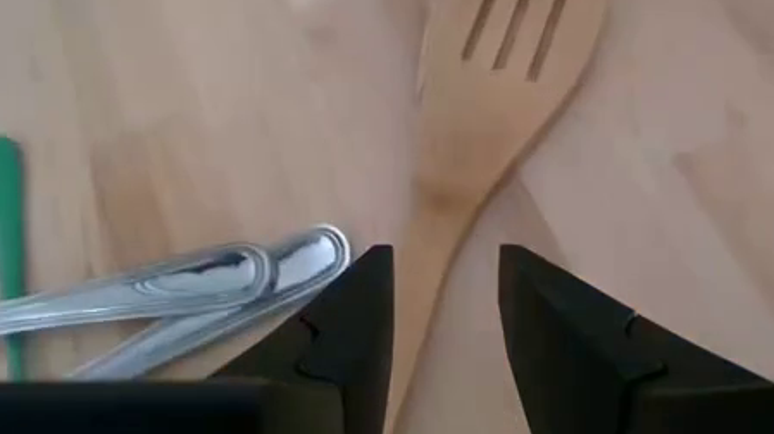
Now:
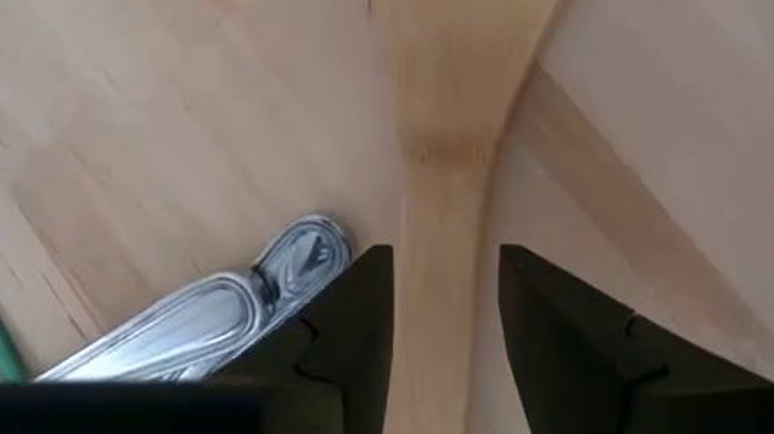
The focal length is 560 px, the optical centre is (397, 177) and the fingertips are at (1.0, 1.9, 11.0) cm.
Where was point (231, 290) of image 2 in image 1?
[247, 255]
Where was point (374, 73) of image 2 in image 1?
[403, 142]
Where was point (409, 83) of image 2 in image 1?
[429, 152]
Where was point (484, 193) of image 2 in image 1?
[459, 237]
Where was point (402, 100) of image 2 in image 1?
[421, 162]
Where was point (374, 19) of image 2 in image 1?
[419, 108]
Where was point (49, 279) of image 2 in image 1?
[85, 226]
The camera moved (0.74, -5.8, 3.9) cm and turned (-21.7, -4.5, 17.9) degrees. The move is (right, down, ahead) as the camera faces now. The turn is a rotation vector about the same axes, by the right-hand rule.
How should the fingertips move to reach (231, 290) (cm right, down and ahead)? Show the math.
Same point in image 1: (247, 255)
Lens distortion: small
Without the rotation = (247, 255) rotated by (21.7, 4.5, -17.9) degrees = (290, 79)
Disparity in y = 79 − 290 = -211 px
Pixels from centre = 79 − 177 = -98 px
Depth = (focal length × move down − pixels from centre × move ahead) / disparity = (560 × (-5.8) − (-98) × 3.9) / (-211) = (-3248 − (-382.2)) / (-211) = -2865.8 / (-211) = 13.6 cm
Right of the camera = (x − centre x) × depth / focal length = (231 − 397) × 13.6 / 560 = -4.0 cm
Down from the camera = (y − centre y) × depth / focal length = (290 − 177) × 13.6 / 560 = 2.7 cm
From the fingertips = (right, down, depth) − fingertips = (-4.0, 2.7, 13.6) − (1.0, 1.9, 11.0) = (-5.0, 0.8, 2.6) cm
If I closed now, would that point be between the fingertips? no
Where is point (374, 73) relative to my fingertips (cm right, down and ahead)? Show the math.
Same point in image 1: (403, 142)
Lens distortion: small
Without the rotation = (403, 142) rotated by (21.7, 4.5, -17.9) degrees = (402, -92)
Disparity in y = -92 − 73 = -165 px
Pixels from centre = -92 − 177 = -269 px
Depth = (focal length × move down − pixels from centre × move ahead) / disparity = (560 × (-5.8) − (-269) × 3.9) / (-165) = (-3248 − (-1049.1)) / (-165) = -2198.9 / (-165) = 13.3 cm
Right of the camera = (x − centre x) × depth / focal length = (374 − 397) × 13.3 / 560 = -0.5 cm
Down from the camera = (y − centre y) × depth / focal length = (73 − 177) × 13.3 / 560 = -2.5 cm
From the fingertips = (right, down, depth) − fingertips = (-0.5, -2.5, 13.3) − (1.0, 1.9, 11.0) = (-1.5, -4.4, 2.3) cm
If I closed now, would that point be between the fingertips? no
